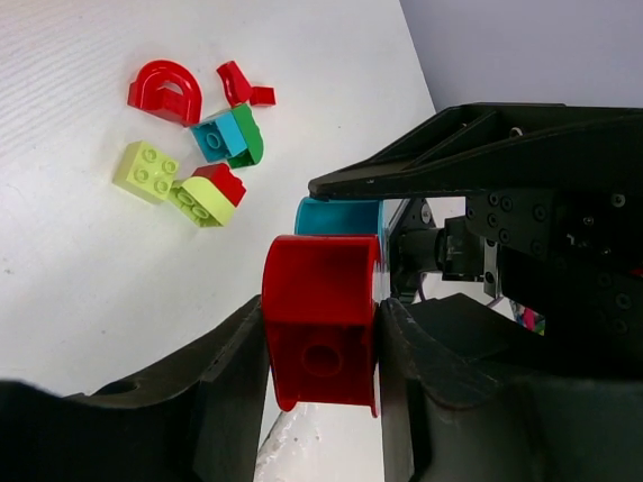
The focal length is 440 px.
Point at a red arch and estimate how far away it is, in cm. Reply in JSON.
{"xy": [151, 94], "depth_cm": 30.9}
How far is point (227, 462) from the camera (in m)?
0.092
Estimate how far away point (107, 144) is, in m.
0.295
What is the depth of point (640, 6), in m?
0.552
